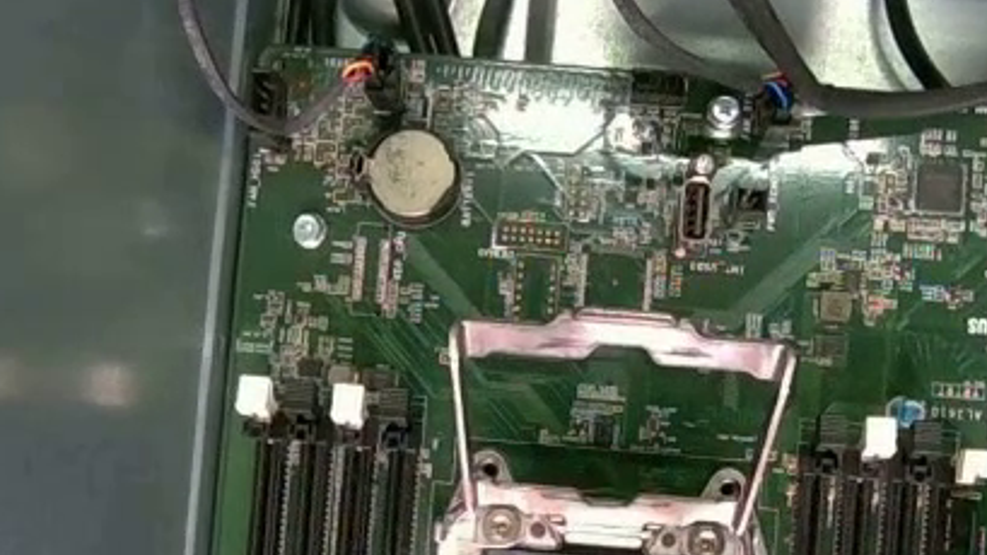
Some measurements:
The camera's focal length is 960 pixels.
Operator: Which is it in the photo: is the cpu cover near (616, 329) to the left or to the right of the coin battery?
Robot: right
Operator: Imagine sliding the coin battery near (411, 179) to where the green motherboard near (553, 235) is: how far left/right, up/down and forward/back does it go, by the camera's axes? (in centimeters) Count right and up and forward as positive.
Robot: (3.3, -1.2, 0.4)
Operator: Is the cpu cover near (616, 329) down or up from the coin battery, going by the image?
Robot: down
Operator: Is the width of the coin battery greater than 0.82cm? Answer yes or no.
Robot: Yes
